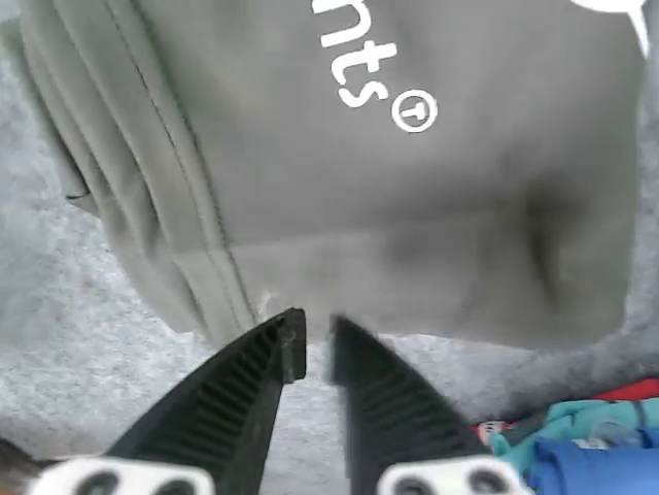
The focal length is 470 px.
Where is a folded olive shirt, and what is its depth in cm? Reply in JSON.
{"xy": [412, 205], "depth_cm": 16.3}
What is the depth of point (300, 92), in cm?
15.2
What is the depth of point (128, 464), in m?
0.074
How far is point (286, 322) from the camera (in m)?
0.125
